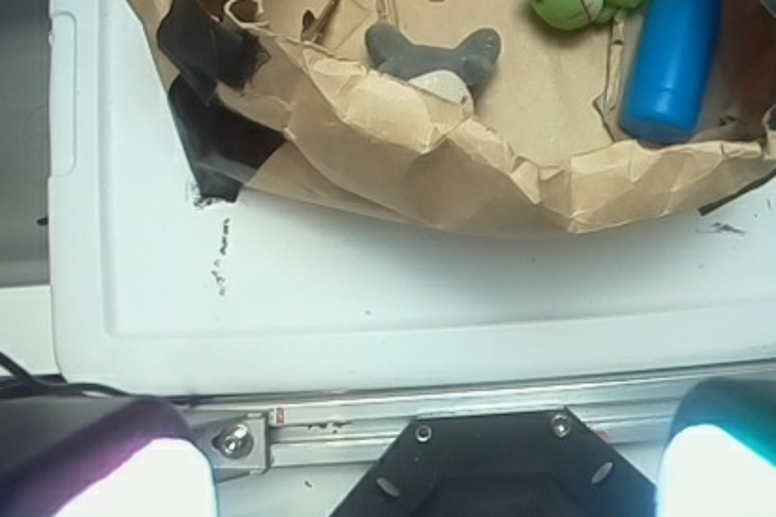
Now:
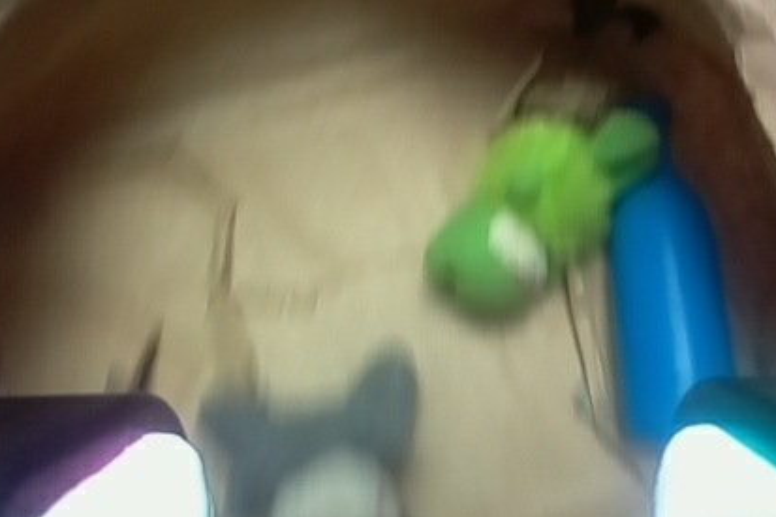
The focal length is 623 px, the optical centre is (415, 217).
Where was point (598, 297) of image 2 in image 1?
[631, 42]
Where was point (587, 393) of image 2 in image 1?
[604, 101]
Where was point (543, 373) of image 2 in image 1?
[579, 78]
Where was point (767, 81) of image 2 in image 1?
out of view
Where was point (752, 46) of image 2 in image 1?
out of view
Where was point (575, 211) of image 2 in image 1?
out of view
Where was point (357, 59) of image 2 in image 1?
out of view
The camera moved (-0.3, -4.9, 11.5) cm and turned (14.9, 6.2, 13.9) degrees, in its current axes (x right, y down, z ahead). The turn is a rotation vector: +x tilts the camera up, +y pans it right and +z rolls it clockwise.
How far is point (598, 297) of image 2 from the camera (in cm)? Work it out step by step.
Same point in image 1: (631, 42)
Lens distortion: small
With the camera's turn undone = (631, 42) rotated by (-14.9, -6.2, -13.9) degrees = (525, 174)
Parallax in y = 174 - 297 = -123 px
Pixels from centre = 174 - 217 = -43 px
Depth = (focal length × move down - pixels from centre × move ahead) / parallax = (623 × (-4.9) - (-43) × 11.5) / (-123) = (-3052.7 - (-494.5)) / (-123) = -2558.2 / (-123) = 20.8 cm
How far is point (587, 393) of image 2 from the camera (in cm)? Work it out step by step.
Same point in image 1: (604, 101)
Lens distortion: small
With the camera's turn undone = (604, 101) rotated by (-14.9, -6.2, -13.9) degrees = (517, 232)
Parallax in y = 232 - 393 = -161 px
Pixels from centre = 232 - 217 = 15 px
Depth = (focal length × move down - pixels from centre × move ahead) / parallax = (623 × (-4.9) - 15 × 11.5) / (-161) = (-3052.7 - 172.5) / (-161) = -3225.2 / (-161) = 20.0 cm
